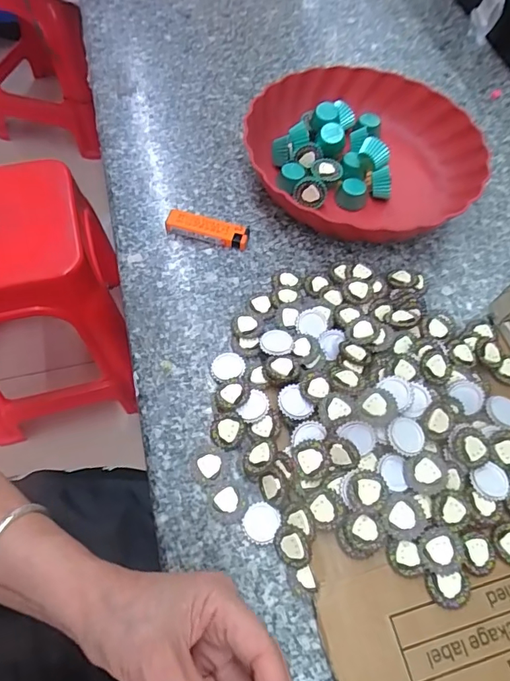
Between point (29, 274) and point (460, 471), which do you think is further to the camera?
point (29, 274)

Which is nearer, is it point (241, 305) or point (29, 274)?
point (241, 305)

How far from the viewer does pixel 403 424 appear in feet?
1.091

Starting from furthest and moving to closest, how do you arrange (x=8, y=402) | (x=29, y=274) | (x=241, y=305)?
(x=8, y=402) > (x=29, y=274) > (x=241, y=305)

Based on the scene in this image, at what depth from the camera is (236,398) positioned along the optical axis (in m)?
0.360

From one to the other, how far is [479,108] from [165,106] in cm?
39.1

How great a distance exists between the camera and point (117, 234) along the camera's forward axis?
1.489ft

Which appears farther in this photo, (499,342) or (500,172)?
(500,172)

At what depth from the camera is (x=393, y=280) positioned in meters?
0.426

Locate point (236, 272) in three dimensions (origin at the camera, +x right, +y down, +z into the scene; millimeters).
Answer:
(-17, -64, 440)

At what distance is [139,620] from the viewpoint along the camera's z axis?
240 mm

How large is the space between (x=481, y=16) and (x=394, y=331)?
557mm

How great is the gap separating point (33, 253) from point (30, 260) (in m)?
0.015

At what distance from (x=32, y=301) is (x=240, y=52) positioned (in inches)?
19.32

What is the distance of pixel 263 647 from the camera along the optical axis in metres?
0.241

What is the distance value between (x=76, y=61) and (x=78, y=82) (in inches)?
2.30

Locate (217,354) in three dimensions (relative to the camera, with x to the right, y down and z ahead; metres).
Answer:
(-0.032, 0.012, 0.395)

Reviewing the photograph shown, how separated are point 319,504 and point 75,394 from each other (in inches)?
31.07

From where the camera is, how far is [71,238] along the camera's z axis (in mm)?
768

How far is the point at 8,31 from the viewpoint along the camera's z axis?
1.730 meters

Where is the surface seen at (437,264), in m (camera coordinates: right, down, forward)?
(0.180, -0.075, 0.459)

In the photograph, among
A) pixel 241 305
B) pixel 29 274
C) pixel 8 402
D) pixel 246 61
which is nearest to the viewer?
pixel 241 305

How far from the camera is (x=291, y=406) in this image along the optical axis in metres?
0.350
